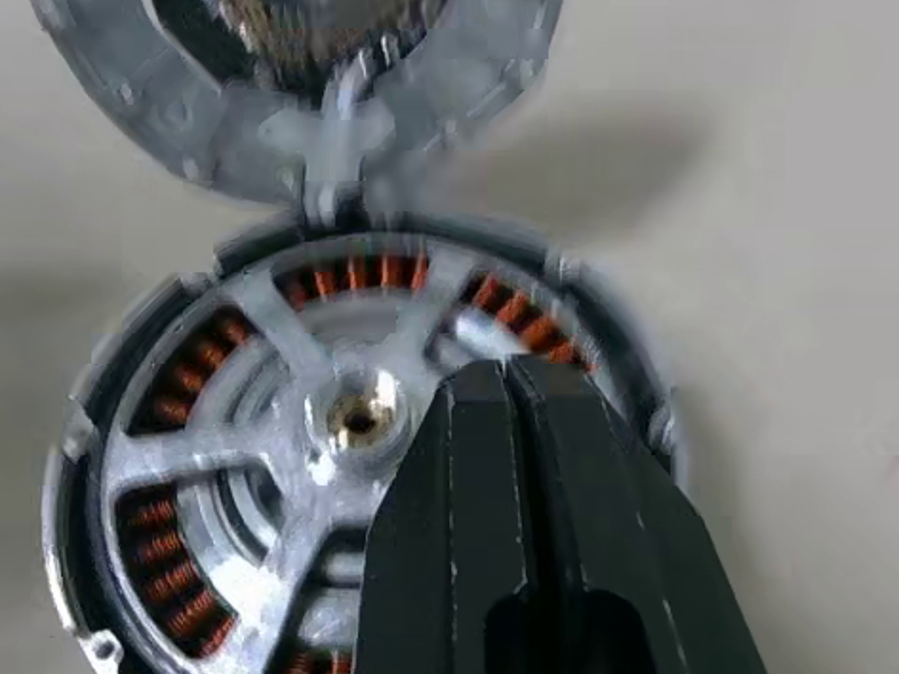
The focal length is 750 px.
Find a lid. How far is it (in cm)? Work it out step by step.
Location: (301, 21)
Edges: (50, 34), (551, 34)
Apparent size = 551 - 50 = 501 px
Actual size ≈ 8.1 cm
Distance = focal length * actual size / apparent size = 750 * 8.1 / 501 = 12.1 cm
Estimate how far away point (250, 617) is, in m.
0.098
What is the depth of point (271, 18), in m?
0.124
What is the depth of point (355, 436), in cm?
11.3
